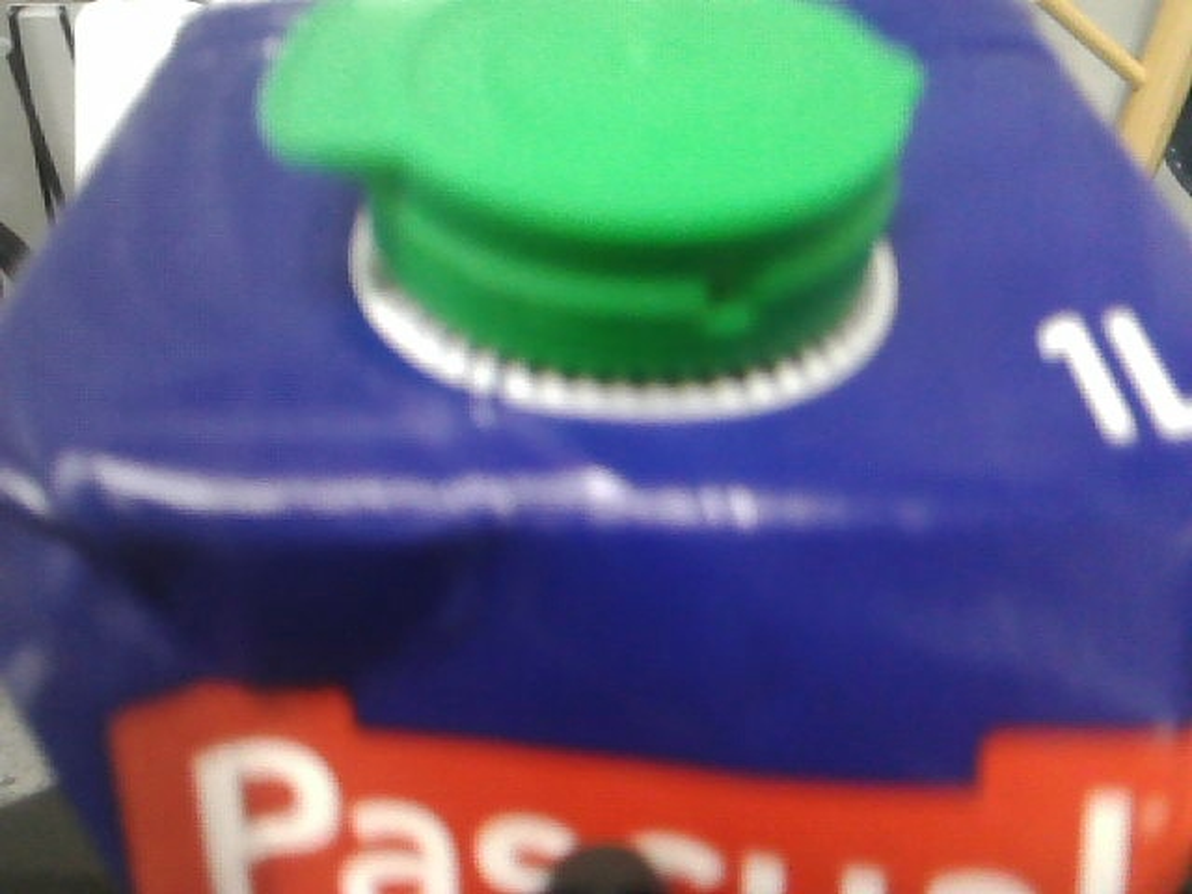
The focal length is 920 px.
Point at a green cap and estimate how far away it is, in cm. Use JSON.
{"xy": [619, 187], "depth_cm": 5.4}
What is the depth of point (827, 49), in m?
0.06
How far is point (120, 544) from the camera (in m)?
0.05
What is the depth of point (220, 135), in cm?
6.5
